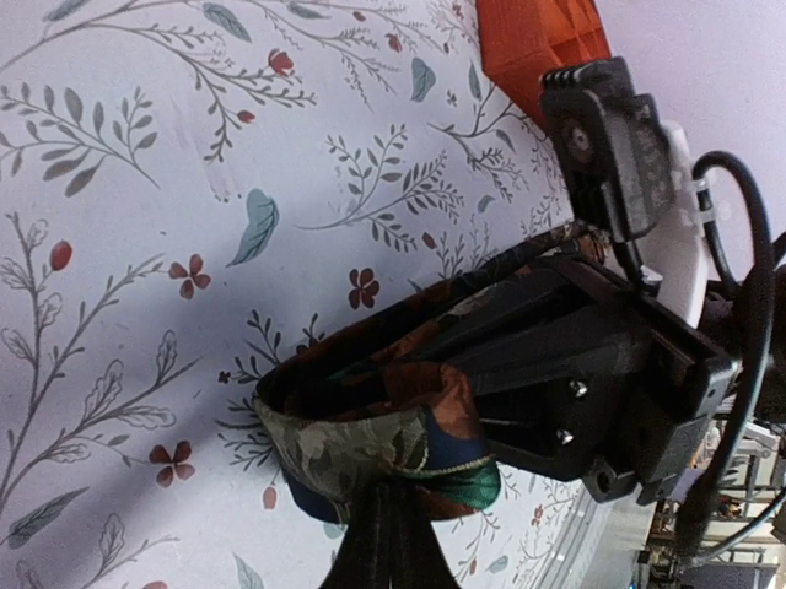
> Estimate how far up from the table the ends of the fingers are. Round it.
5 centimetres.
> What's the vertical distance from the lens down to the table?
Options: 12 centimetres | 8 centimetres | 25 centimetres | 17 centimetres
12 centimetres
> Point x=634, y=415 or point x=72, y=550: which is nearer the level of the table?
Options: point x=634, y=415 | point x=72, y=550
point x=72, y=550
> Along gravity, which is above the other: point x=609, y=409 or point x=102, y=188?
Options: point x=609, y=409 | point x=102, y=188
point x=609, y=409
